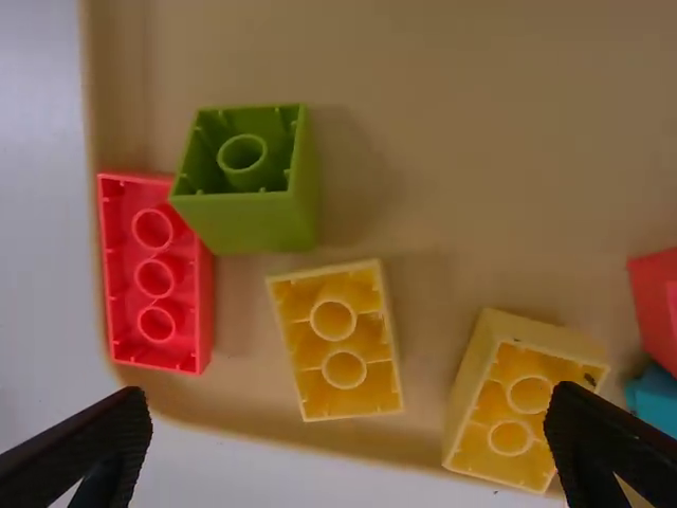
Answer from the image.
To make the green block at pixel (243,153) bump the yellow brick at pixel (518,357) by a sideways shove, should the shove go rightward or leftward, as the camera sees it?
rightward
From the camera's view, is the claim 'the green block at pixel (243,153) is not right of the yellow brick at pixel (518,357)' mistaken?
no
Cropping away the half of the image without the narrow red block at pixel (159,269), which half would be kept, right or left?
left
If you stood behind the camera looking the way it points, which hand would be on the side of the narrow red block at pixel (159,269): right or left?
left
